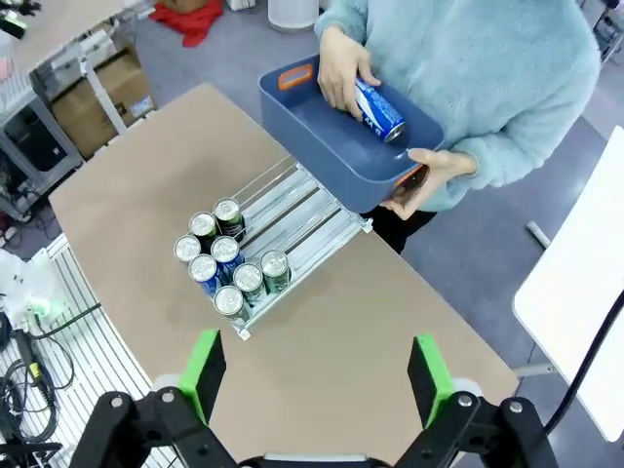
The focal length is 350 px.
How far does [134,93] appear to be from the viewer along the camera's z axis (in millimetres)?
1771

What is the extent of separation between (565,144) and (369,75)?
98.20 inches

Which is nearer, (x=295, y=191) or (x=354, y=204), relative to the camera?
(x=354, y=204)

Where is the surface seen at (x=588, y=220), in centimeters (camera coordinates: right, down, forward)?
(87.8, -6.4, 86.0)

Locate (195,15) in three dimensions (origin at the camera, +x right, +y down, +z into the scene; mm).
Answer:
(-944, -1850, 2347)

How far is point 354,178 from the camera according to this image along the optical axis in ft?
1.621

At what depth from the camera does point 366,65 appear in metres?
0.554

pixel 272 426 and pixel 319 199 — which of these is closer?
pixel 272 426

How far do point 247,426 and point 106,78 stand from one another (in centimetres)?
199.0

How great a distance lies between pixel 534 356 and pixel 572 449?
70.0 cm

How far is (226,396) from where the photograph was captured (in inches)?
25.67

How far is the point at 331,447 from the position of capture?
0.620 m

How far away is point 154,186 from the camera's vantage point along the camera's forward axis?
2.718 feet

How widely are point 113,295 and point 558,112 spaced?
0.974 meters

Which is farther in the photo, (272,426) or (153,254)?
(153,254)

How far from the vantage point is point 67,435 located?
0.687 m

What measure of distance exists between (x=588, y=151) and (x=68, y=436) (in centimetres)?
350.7

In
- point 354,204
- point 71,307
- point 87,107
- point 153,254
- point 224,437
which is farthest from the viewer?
point 87,107

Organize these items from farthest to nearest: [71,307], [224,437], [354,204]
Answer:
[71,307], [224,437], [354,204]

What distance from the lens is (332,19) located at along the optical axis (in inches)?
23.58

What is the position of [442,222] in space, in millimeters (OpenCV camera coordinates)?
(725, -100, 1844)

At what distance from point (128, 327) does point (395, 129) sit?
68.5 cm

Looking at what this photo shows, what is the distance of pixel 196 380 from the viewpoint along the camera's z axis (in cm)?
10.5
